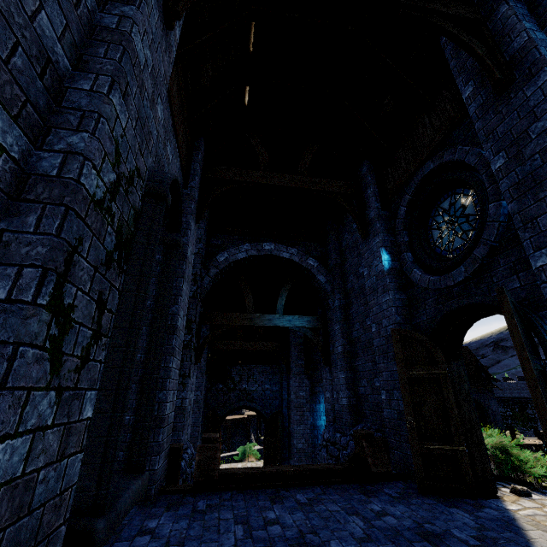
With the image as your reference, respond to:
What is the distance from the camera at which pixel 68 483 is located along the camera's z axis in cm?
168

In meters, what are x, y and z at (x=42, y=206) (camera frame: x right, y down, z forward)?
(-1.25, -0.36, 1.48)

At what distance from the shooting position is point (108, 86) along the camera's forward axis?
1.92 meters

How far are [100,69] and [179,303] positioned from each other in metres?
3.91

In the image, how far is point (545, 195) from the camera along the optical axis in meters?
3.16

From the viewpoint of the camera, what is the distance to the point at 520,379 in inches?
2016

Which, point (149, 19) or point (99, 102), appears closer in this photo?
point (99, 102)

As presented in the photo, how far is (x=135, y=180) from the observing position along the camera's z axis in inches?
96.9

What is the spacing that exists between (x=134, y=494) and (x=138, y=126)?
12.4ft

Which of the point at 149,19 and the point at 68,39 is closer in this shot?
the point at 68,39

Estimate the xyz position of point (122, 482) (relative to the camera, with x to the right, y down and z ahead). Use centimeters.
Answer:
(-170, 236, 309)

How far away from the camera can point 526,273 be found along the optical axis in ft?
12.1

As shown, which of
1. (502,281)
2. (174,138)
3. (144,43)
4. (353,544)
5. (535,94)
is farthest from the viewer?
(174,138)

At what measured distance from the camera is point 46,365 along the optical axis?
1397mm

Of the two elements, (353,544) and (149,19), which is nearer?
(149,19)

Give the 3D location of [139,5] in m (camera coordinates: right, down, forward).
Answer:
(-1.15, -2.31, 2.36)

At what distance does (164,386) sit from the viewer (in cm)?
462

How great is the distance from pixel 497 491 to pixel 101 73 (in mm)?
7419

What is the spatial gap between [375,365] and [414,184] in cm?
443

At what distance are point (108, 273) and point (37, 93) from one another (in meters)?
1.16

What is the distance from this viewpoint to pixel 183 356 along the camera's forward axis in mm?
7566

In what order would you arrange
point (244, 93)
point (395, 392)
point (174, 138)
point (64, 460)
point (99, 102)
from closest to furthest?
point (64, 460)
point (99, 102)
point (174, 138)
point (395, 392)
point (244, 93)

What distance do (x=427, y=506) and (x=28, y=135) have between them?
597 centimetres
